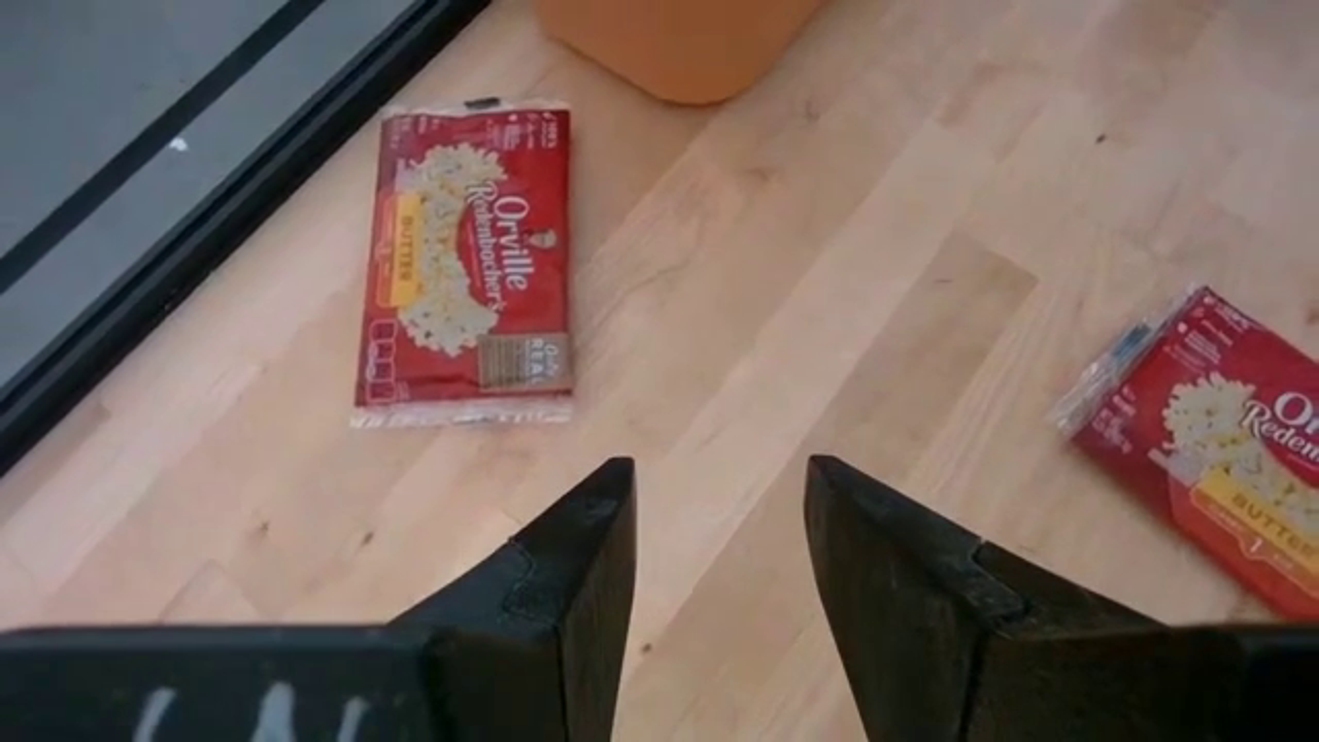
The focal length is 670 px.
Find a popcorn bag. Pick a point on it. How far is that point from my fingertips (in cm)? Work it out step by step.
Where the fingertips would meet: at (726, 494), depth ≈ 11.0 cm
Popcorn bag: at (464, 359), depth ≈ 31.9 cm
Forward = object depth − fingertip depth = 31.9 − 11.0 = 20.9 cm
Right of the fingertips ≈ -10.6 cm
Down from the fingertips ≈ -2.8 cm
Total distance = √(forward² + right² + down²) = √(20.9² + (-10.6)² + (-2.8)²) = 23.6 cm
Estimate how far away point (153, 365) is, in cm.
33.7
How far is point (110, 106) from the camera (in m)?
1.438
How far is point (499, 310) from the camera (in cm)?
32.3
